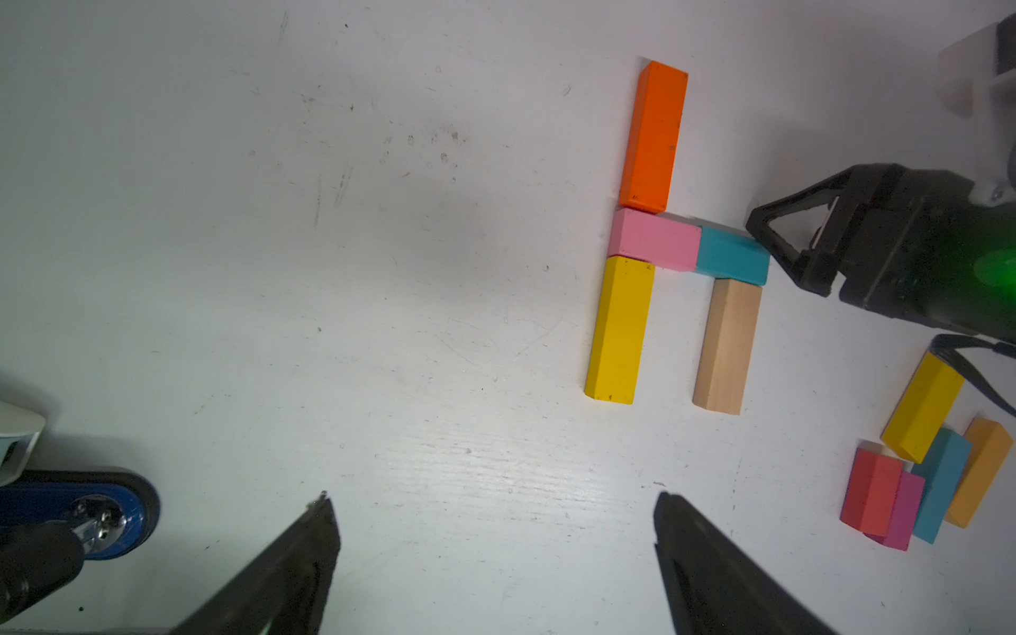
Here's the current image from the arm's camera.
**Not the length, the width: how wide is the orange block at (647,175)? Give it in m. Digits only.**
0.032

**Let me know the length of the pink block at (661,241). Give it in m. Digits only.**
0.062

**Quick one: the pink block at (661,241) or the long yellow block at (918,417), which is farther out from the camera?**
long yellow block

